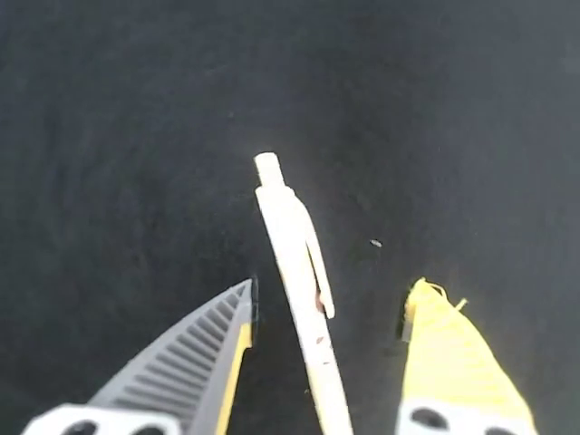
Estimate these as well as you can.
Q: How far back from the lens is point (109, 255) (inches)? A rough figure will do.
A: 5 inches, roughly.
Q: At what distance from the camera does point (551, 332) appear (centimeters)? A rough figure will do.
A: It's 22 centimeters away.
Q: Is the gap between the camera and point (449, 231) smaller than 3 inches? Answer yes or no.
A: No.
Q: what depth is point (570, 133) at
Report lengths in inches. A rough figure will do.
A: That's 8 inches.
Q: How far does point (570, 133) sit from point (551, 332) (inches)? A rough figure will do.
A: About 4 inches.
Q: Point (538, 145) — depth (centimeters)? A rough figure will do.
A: The depth is 20 centimeters.
